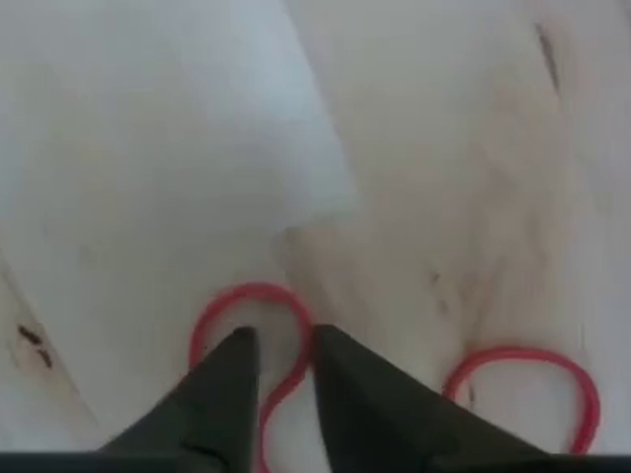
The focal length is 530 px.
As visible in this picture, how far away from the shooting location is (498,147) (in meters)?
0.10

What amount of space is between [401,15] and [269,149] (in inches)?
1.25

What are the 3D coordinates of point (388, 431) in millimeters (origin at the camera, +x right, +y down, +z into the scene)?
(9, 25, 69)

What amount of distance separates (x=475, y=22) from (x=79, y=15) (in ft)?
0.22

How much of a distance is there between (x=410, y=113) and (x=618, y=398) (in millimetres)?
72

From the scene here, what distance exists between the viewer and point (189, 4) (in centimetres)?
8.6

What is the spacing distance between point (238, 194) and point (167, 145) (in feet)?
0.05

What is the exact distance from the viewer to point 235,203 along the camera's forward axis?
0.304 ft

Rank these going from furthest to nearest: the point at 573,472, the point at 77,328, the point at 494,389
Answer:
the point at 494,389 > the point at 77,328 > the point at 573,472

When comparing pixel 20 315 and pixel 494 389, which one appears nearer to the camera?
pixel 20 315

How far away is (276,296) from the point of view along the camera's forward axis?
0.10m

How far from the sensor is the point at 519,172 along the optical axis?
104 mm

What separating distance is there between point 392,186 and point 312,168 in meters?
0.01

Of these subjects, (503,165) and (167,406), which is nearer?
(167,406)

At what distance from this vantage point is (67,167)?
0.280ft

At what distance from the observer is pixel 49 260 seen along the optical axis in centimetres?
8.7

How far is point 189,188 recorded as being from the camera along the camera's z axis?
91mm

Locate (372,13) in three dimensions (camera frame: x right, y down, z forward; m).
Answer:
(0.009, -0.038, 0.094)

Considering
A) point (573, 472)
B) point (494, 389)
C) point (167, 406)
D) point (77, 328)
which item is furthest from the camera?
point (494, 389)

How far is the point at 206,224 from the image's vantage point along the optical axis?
0.09 m

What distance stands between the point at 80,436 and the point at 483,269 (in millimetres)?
81

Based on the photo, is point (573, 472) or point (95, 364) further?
point (95, 364)

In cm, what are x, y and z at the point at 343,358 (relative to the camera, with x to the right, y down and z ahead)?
(0.4, 2.0, 9.0)
